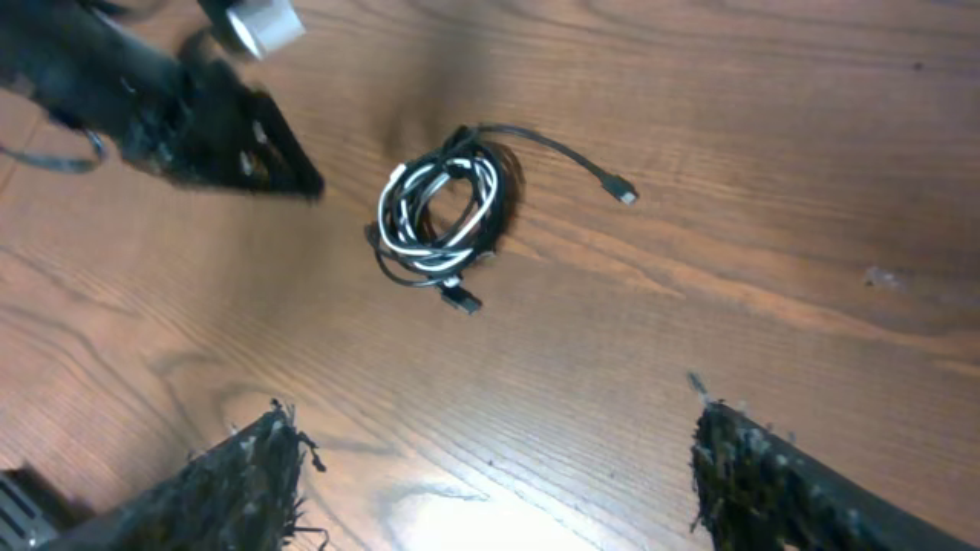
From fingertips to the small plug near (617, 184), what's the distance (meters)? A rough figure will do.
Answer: 0.32 meters
